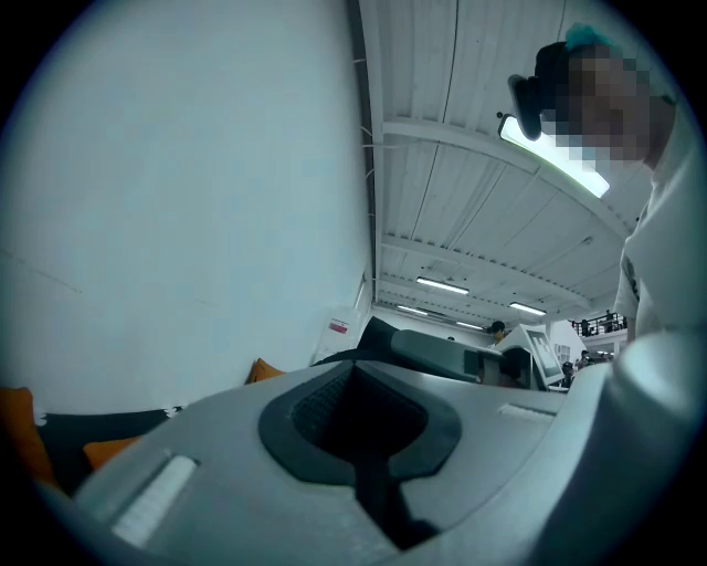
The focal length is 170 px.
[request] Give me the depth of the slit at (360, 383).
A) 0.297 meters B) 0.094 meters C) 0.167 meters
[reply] B)
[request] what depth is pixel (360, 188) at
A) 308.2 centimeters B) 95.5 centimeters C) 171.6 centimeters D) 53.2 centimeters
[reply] C)
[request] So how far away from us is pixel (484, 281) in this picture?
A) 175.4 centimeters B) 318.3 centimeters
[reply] B)
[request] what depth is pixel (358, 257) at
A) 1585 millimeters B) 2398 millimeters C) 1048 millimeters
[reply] B)
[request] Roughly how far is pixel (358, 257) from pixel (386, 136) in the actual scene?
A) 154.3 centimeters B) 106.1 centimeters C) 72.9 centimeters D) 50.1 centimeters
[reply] A)
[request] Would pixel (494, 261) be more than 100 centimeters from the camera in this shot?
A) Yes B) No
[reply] A)
